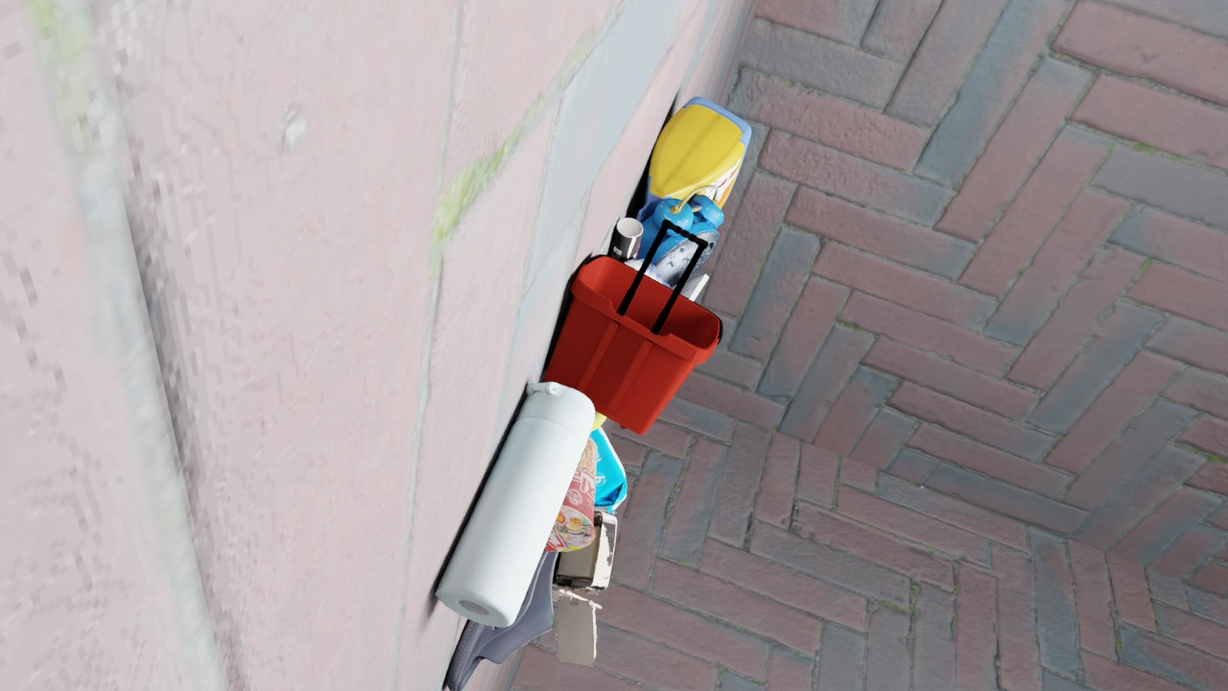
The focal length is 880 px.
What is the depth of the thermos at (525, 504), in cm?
72.9
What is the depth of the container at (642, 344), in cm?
82.3
